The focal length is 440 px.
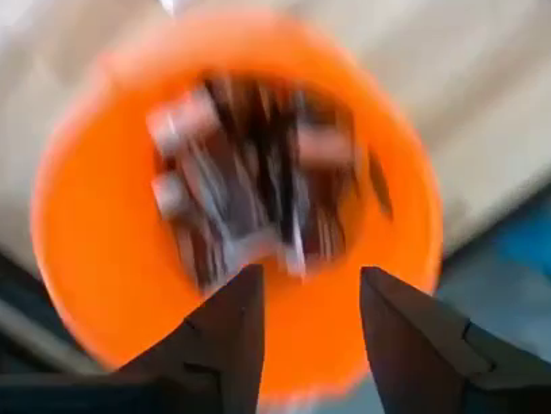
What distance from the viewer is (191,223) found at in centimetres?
21.0

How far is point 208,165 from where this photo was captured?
0.627 feet

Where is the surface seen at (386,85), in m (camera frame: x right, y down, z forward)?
(0.064, -0.069, 0.250)

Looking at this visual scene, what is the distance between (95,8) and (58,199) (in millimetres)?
126

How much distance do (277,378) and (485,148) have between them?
0.616 feet

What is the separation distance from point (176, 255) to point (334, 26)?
14.7 centimetres

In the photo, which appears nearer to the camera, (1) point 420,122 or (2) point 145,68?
(2) point 145,68

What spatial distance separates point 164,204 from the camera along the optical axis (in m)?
0.202

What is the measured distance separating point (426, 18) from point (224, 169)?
14.2cm

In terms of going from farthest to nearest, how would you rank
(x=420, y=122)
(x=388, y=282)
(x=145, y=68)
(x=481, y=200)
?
(x=481, y=200) > (x=420, y=122) > (x=145, y=68) > (x=388, y=282)

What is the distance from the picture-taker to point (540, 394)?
0.045m

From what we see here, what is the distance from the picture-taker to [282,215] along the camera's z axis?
0.663 ft

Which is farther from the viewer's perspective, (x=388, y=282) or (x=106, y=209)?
(x=106, y=209)

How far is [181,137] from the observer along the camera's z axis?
0.187 meters

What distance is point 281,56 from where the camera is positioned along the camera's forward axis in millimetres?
133

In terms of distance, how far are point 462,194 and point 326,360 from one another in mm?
154

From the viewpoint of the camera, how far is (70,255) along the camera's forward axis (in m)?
0.163

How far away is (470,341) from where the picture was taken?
0.068 m

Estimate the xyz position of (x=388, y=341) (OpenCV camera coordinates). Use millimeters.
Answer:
(22, 26, 86)

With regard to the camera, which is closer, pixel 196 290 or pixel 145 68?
pixel 145 68

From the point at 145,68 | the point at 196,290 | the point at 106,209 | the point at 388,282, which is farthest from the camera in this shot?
the point at 196,290

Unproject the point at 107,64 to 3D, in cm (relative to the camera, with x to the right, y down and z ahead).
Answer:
(-9.1, -7.7, 23.6)

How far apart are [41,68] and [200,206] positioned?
4.88 inches
